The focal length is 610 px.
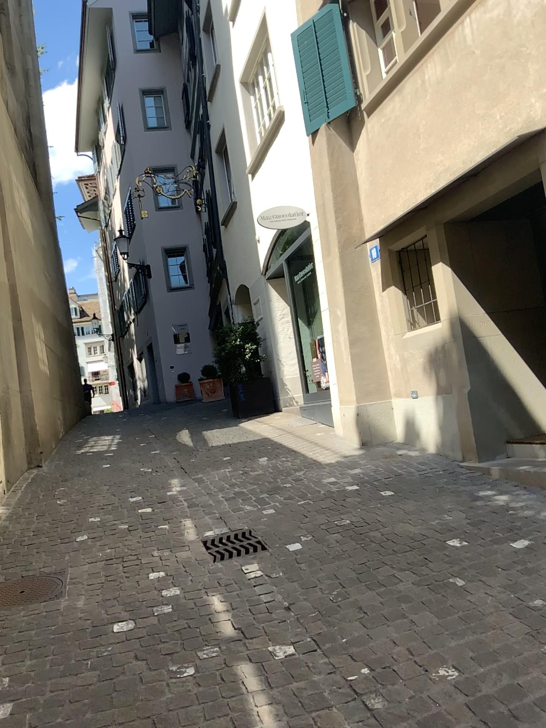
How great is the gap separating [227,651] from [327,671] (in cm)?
47

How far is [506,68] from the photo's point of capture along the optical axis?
4359mm

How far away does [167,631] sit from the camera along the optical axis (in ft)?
9.52

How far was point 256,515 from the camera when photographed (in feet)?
15.2

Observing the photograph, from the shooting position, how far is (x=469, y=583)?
3.06 meters

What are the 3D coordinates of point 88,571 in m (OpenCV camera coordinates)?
(-1.16, 1.30, 3.77)

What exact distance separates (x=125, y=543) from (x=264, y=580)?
4.24ft

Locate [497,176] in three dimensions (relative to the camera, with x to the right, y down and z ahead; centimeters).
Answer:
(167, -139, 454)

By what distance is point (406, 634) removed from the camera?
268 centimetres

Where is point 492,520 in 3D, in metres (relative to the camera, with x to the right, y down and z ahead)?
(1.38, 1.01, 3.85)

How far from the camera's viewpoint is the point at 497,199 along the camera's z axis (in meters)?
4.78

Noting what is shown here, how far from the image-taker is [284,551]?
3.82 metres

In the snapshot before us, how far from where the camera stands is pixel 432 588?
306 cm

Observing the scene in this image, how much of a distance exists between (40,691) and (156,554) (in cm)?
150

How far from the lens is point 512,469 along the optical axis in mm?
4840

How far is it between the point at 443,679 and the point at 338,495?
8.24 feet
